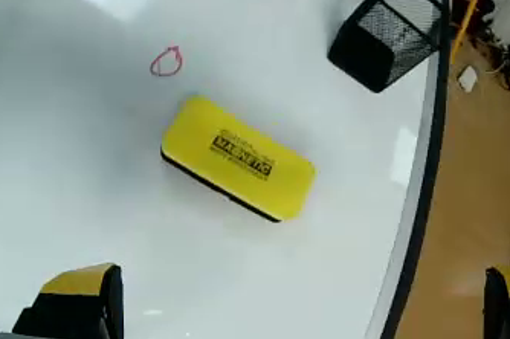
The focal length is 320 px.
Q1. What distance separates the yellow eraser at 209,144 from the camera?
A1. About 21.4 cm.

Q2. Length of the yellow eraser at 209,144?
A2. About 10.8 cm.

